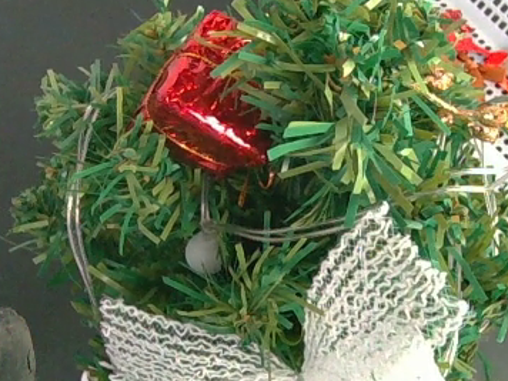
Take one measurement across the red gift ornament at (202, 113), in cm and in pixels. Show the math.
Actual size ~ 4.1 cm
Endpoints: (186, 42), (216, 175)
Apparent size = sqrt((216 - 186)**2 + (175 - 42)**2) = 136 px
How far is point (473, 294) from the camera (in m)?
0.167
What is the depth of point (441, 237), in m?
0.140
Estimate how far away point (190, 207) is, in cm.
17.9
